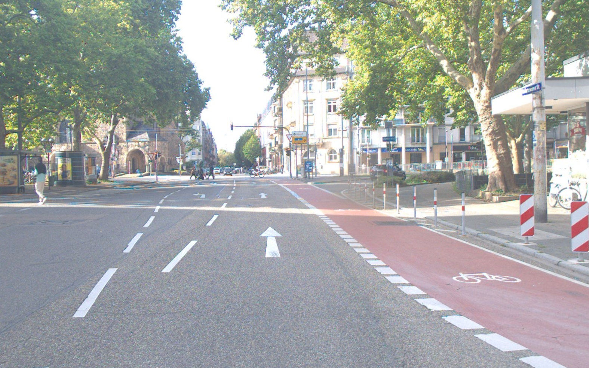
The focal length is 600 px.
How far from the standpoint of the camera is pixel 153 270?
866 centimetres

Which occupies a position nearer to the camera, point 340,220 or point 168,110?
point 340,220

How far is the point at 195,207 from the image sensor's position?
839 inches

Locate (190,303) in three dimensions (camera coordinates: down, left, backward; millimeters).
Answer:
(1253, 1151, -6671)

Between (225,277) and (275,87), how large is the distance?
21.8m

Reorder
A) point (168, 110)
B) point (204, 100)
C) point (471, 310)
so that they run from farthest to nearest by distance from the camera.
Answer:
point (204, 100), point (168, 110), point (471, 310)

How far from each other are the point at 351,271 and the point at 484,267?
212 cm

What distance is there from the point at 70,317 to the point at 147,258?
3820 mm

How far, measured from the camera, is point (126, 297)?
6.90 meters

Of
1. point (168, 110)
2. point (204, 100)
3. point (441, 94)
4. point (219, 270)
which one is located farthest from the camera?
point (204, 100)

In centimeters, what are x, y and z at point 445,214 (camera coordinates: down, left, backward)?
(87, -456, -1836)

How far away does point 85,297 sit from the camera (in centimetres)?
691

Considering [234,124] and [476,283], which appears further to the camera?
[234,124]

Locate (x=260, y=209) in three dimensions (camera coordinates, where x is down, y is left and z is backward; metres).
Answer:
(0.83, 1.19, -20.82)

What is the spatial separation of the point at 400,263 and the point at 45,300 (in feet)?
17.1

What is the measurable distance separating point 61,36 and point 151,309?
32310mm

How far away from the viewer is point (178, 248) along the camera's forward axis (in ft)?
35.7

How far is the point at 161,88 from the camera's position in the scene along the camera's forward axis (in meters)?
51.7

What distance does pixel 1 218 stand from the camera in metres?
17.8

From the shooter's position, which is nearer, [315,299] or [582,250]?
[315,299]

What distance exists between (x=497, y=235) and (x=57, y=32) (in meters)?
33.8

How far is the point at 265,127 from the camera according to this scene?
221 ft

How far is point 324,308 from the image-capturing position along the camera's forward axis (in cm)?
648
